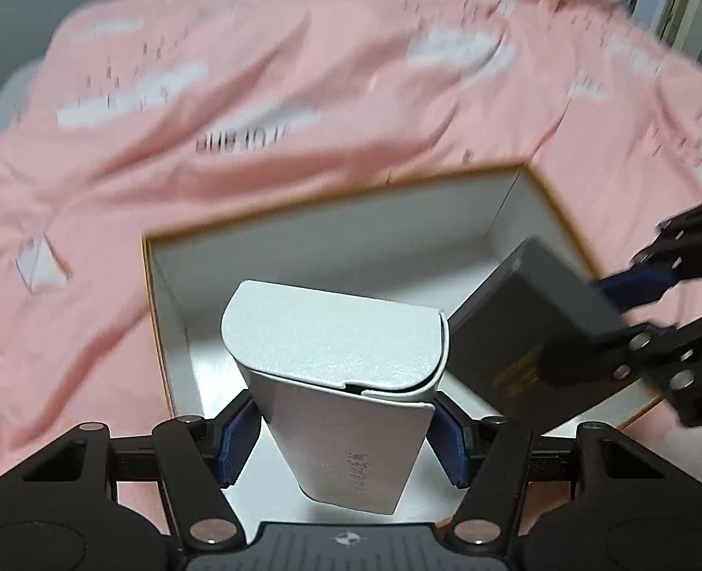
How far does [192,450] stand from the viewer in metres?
0.083

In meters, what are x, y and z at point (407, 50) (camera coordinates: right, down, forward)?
(0.077, -0.317, 0.543)

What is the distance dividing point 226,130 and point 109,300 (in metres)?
0.247

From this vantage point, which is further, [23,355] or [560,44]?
[560,44]

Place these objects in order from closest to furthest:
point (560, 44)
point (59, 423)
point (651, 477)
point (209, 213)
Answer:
point (651, 477) → point (59, 423) → point (209, 213) → point (560, 44)

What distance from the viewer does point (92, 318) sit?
28.4cm

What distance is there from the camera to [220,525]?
61mm

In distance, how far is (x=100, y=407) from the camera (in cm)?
24.6

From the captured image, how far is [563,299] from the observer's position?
0.167 m

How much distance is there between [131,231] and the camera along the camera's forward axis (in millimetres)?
345

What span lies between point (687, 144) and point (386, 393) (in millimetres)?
638

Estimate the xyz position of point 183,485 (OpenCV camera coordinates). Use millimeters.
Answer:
(-30, 36, 70)

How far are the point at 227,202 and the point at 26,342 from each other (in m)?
0.214

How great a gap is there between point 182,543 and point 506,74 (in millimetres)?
678

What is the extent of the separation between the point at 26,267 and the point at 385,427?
0.351 metres

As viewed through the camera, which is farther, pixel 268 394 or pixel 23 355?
pixel 23 355

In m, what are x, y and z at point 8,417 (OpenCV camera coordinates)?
(-0.236, 0.091, 0.233)

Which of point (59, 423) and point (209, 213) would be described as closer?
point (59, 423)

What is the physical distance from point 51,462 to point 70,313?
261mm

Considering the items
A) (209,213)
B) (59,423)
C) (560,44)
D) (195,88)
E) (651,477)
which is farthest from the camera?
(560,44)

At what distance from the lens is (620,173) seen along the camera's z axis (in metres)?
0.395

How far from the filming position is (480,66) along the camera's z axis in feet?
1.867

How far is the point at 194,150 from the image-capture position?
1.449 feet
